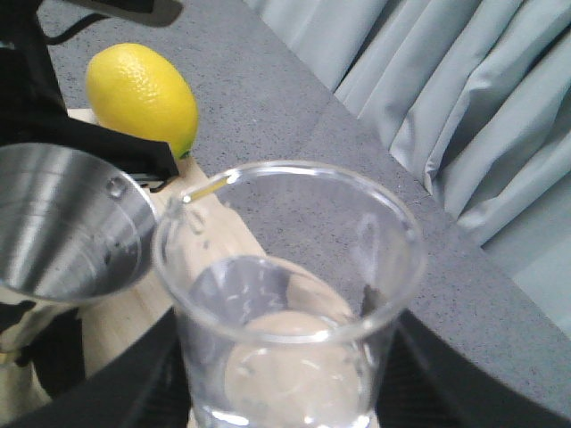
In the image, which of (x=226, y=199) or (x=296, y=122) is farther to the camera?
(x=296, y=122)

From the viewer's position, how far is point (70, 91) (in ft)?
1.156

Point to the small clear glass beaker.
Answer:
[290,304]

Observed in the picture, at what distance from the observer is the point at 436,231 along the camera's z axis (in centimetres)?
49.6

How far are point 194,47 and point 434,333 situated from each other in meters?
0.489

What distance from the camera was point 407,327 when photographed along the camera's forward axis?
0.299 feet

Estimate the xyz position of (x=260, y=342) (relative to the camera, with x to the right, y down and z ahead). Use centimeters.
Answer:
(-0.5, 2.5, 7.8)

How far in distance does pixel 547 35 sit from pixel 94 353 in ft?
1.544

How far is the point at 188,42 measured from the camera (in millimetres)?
513

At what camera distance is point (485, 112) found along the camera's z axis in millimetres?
490

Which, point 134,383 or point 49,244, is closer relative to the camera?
point 134,383

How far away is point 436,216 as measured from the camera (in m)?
0.522

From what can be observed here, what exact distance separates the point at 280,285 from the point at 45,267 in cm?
6.5

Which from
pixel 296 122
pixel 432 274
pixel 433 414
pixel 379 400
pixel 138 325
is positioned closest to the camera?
pixel 433 414

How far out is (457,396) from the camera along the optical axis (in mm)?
69

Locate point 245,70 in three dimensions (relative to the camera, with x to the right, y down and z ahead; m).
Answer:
(-0.053, -0.164, 0.537)

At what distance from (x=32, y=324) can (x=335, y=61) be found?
0.567 metres

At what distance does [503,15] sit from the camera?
44.6 centimetres
